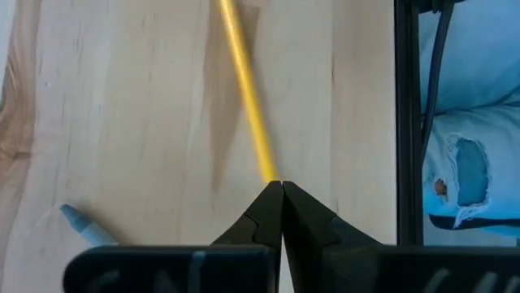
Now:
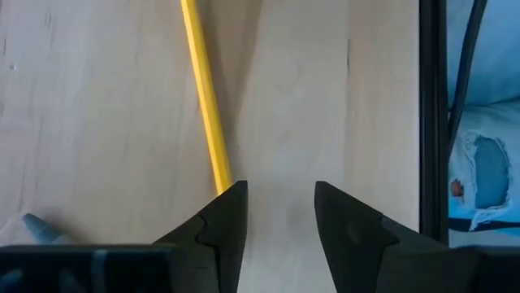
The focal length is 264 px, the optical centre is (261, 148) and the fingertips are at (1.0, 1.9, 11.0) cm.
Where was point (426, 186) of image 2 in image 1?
[403, 185]
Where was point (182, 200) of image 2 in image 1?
[190, 196]
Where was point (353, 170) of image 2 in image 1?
[337, 170]
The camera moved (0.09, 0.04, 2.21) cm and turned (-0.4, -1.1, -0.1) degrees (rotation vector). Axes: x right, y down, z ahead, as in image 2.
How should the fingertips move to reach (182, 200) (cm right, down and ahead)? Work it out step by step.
Same point in image 1: (190, 196)
Lens distortion: small
With the camera's turn undone = (190, 196) rotated by (0.4, 1.1, 0.1) degrees = (195, 194)
Parallax in x = 195 − 182 = 13 px
Pixels from centre = 195 − 261 = -66 px
Depth = (focal length × move right − pixels from centre × move ahead) / parallax = (264 × 0.09 − (-66) × 2.21) / 13 = (23.76 − (-145.86)) / 13 = 169.62 / 13 = 13.0 cm
Right of the camera = (x − centre x) × depth / focal length = (182 − 261) × 13.0 / 264 = -3.9 cm
Down from the camera = (y − centre y) × depth / focal length = (200 − 148) × 13.0 / 264 = 2.6 cm
Offset = (right, down, depth) − fingertips = (-3.9, 2.6, 13.0) − (1.0, 1.9, 11.0) = (-4.9, 0.7, 2.0) cm
If I closed now, would that point be between the fingertips? no
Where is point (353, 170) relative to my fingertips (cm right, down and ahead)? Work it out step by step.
Same point in image 1: (337, 170)
Lens distortion: small
With the camera's turn undone = (337, 170) rotated by (0.4, 1.1, 0.1) degrees = (342, 168)
Parallax in x = 342 − 353 = -11 px
Pixels from centre = 342 − 261 = 81 px
Depth = (focal length × move right − pixels from centre × move ahead) / parallax = (264 × 0.09 − 81 × 2.21) / (-11) = (23.76 − 179.01) / (-11) = -155.25 / (-11) = 14.1 cm
Right of the camera = (x − centre x) × depth / focal length = (353 − 261) × 14.1 / 264 = 4.9 cm
Down from the camera = (y − centre y) × depth / focal length = (170 − 148) × 14.1 / 264 = 1.2 cm
Offset = (right, down, depth) − fingertips = (4.9, 1.2, 14.1) − (1.0, 1.9, 11.0) = (3.9, -0.7, 3.1) cm
If I closed now, would that point be between the fingertips? no
